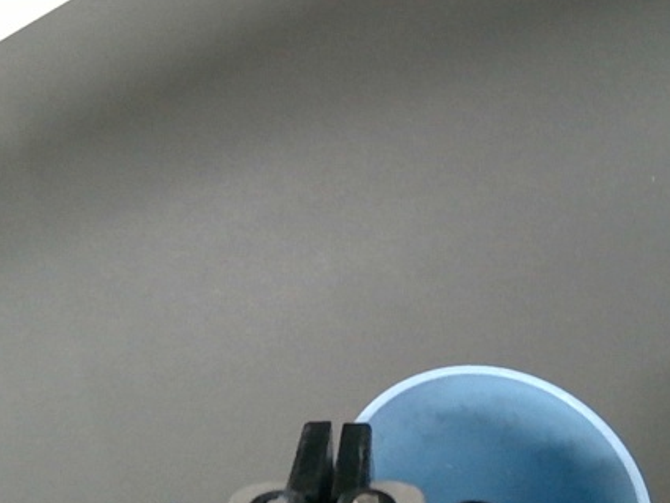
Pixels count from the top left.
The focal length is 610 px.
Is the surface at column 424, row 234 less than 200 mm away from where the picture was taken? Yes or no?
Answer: no
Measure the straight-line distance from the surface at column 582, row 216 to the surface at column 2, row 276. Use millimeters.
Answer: 501 mm
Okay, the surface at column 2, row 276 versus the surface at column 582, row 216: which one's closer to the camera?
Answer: the surface at column 582, row 216
